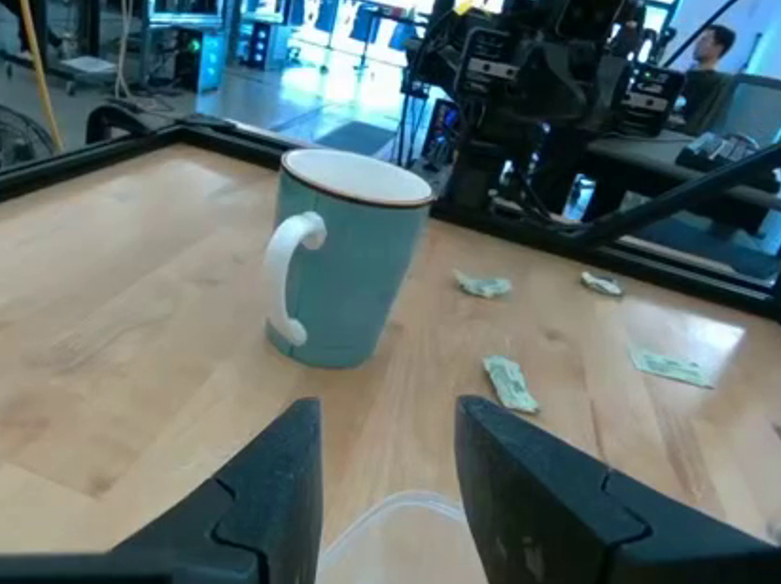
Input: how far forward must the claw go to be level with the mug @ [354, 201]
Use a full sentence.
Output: The approach depth from the fingertips to the mug @ [354, 201] is about 23.6 cm.
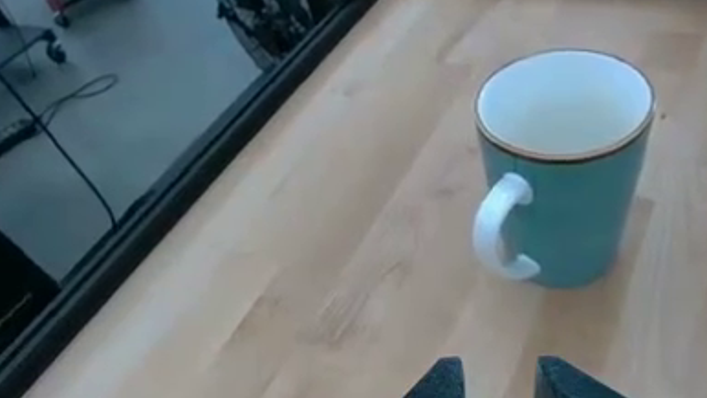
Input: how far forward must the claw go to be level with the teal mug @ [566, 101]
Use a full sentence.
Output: The approach depth from the fingertips to the teal mug @ [566, 101] is about 22.9 cm.
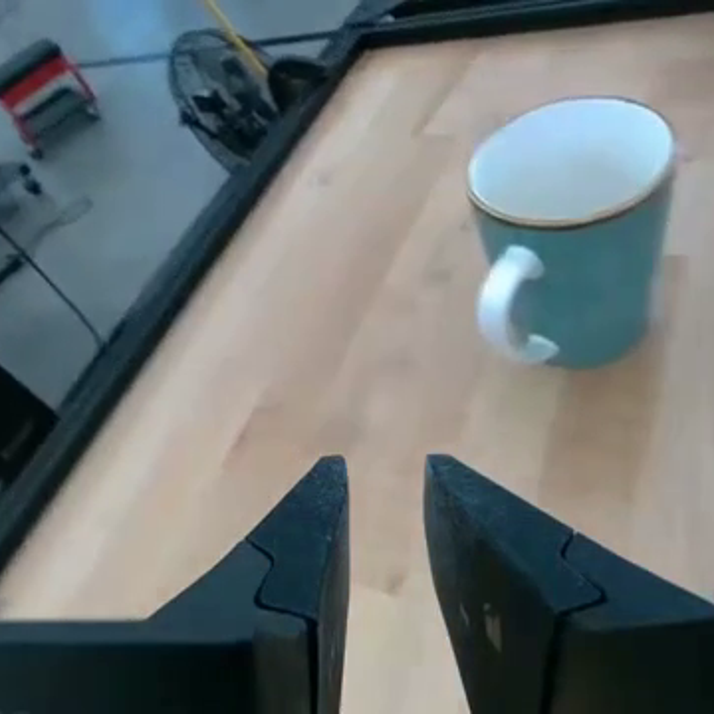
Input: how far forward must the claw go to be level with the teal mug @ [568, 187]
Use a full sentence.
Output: The approach depth from the fingertips to the teal mug @ [568, 187] is about 20.1 cm.
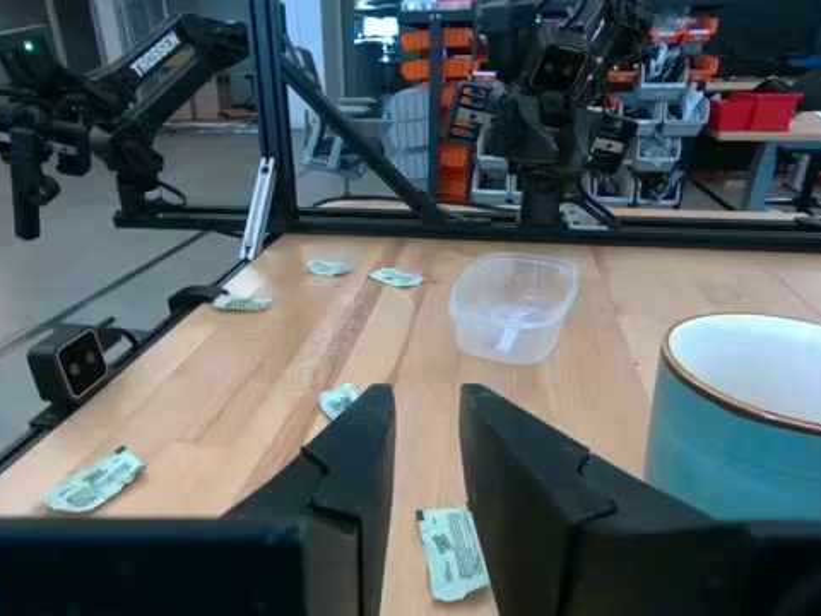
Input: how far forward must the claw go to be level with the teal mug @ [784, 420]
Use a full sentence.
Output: The approach depth from the fingertips to the teal mug @ [784, 420] is about 6.9 cm.
